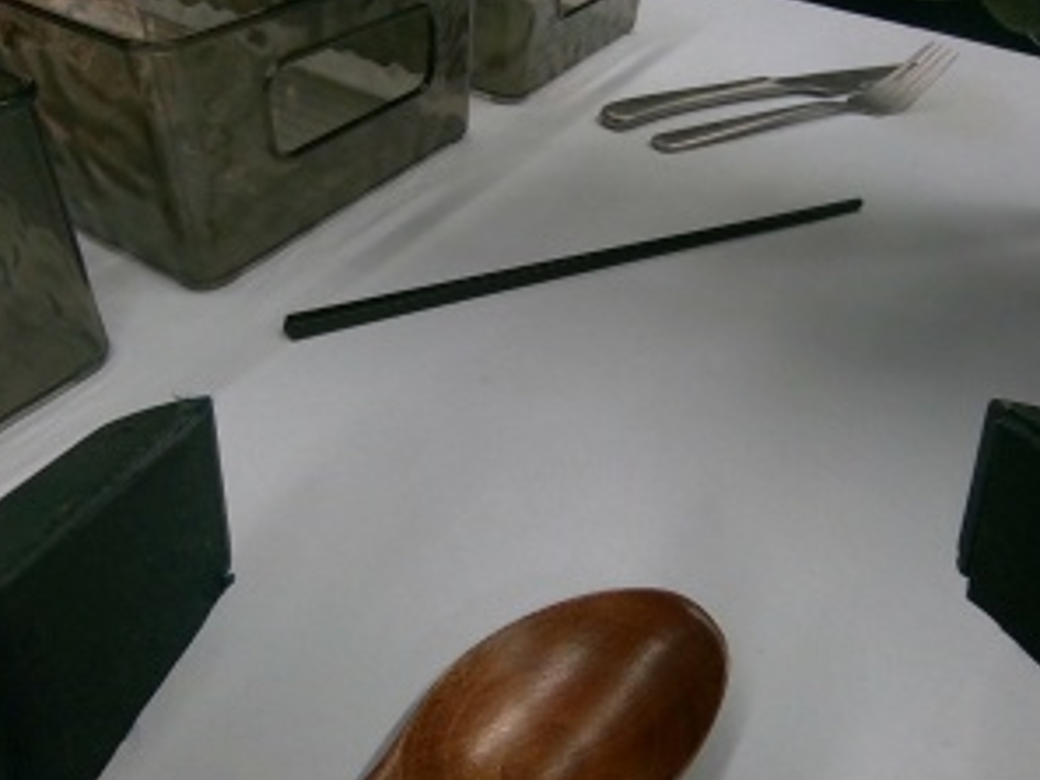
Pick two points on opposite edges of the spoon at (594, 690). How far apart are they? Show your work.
True size ≈ 5.6 cm
Edge pixels: (428, 690), (723, 690)
Apparent size = 723 - 428 = 295 px
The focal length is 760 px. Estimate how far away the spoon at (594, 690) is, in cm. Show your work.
Distance = focal length * true size / apparent size = 760 * 5.6 / 295 = 14.4 cm
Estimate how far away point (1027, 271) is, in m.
0.30
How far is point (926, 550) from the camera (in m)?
0.20
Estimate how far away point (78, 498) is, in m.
0.07
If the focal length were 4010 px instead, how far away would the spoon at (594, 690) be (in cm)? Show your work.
Distance = focal length * true size / apparent size = 4010 * 5.6 / 295 = 76.1 cm
